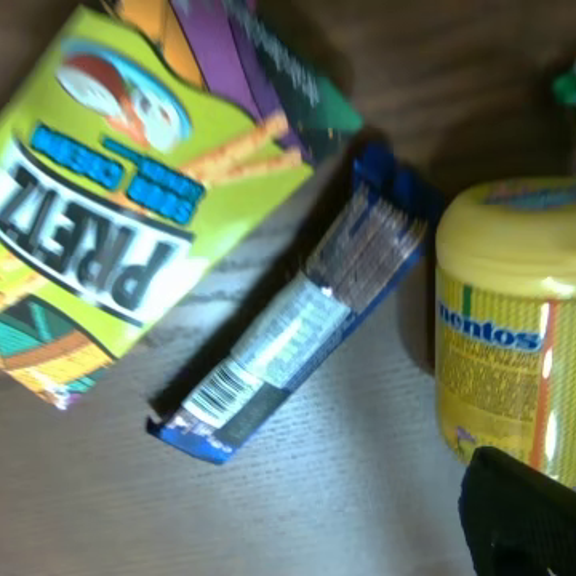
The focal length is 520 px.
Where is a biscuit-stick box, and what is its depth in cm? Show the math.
Pixel: (170, 122)
Endpoints: (16, 96), (203, 272)
Apparent span = √((203 - 16)² + (272 - 96)²) = 257 px
Real span ≈ 7.7 cm
Distance from the camera = focal length × real span / apparent span = 520 × 7.7 / 257 = 15.6 cm
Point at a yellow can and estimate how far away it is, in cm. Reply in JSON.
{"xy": [546, 240], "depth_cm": 13.7}
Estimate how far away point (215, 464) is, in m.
0.240
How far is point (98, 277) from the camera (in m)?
0.173
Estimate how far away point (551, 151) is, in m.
0.176
